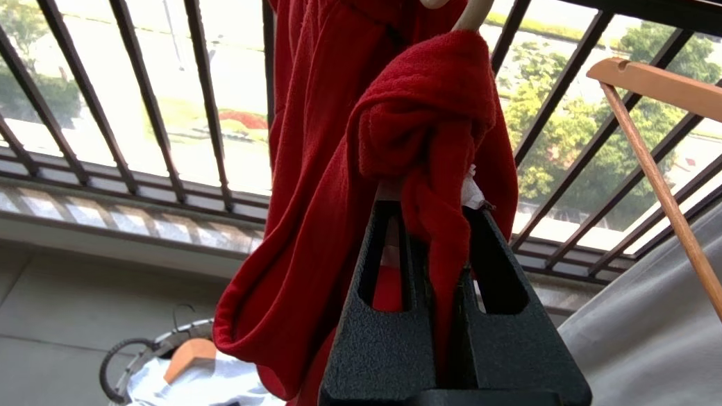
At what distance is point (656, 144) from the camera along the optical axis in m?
0.84

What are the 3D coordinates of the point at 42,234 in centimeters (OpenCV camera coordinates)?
(-89.2, 8.9, 130.5)

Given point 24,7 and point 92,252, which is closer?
point 24,7

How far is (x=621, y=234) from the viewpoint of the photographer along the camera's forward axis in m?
1.11

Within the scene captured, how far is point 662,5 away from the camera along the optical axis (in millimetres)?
560

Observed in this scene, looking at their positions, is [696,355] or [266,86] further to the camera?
[266,86]

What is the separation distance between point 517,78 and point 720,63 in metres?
0.32

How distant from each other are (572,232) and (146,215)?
112.2cm

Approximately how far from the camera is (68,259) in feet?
4.63

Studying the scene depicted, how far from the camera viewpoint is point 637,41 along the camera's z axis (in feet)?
2.23

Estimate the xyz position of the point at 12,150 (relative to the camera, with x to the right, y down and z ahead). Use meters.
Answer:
(-0.868, -0.133, 1.158)

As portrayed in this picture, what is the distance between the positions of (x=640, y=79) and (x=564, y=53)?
482 mm

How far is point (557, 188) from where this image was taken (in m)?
0.97

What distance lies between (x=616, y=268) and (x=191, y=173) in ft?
3.69

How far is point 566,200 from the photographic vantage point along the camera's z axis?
102.8 centimetres

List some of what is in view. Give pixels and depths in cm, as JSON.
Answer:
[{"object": "basket", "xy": [191, 390], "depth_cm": 94.3}]

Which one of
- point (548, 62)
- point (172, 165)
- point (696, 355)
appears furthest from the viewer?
point (172, 165)

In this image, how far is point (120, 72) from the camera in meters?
0.94
